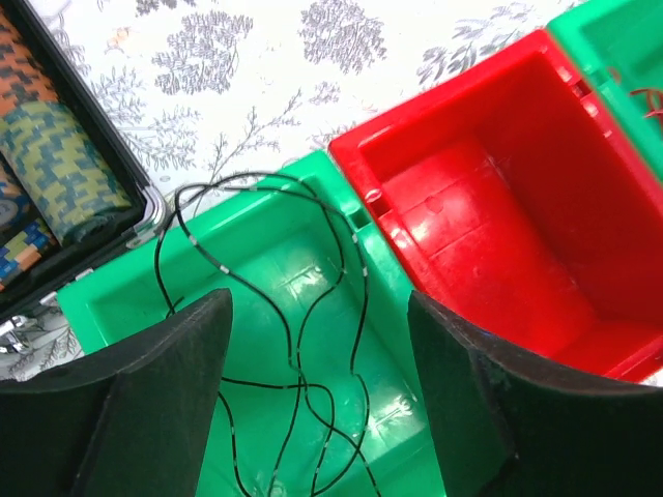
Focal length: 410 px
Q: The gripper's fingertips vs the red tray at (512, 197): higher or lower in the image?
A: lower
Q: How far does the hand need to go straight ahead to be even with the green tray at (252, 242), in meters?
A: 0.052 meters
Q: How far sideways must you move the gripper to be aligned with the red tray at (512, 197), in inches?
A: right 4.6 inches
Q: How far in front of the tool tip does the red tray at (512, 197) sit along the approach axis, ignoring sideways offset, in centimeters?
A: 10.3 centimeters
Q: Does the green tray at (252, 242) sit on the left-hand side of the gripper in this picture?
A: yes
